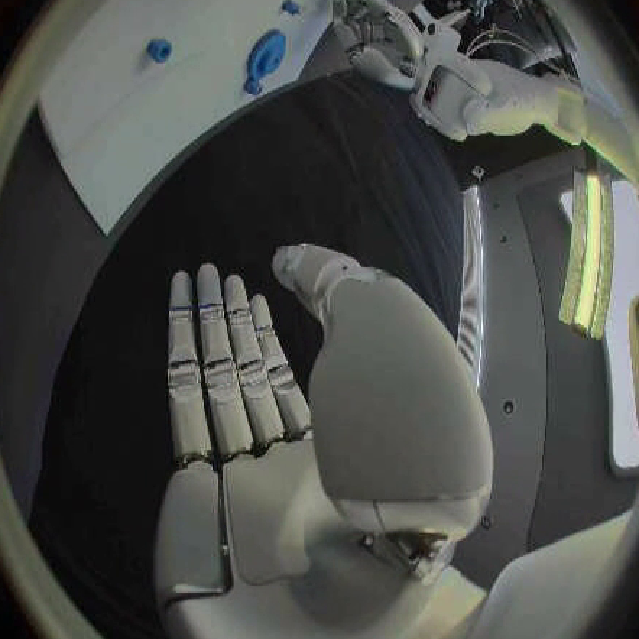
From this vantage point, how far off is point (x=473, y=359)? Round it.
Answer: Somewhere near 5 ft.
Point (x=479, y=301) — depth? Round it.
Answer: It's roughly 5 ft from the lens.
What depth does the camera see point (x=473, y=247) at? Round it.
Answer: Estimated at 6 ft.
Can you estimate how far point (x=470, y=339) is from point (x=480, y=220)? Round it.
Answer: Around 4 ft, point to point.
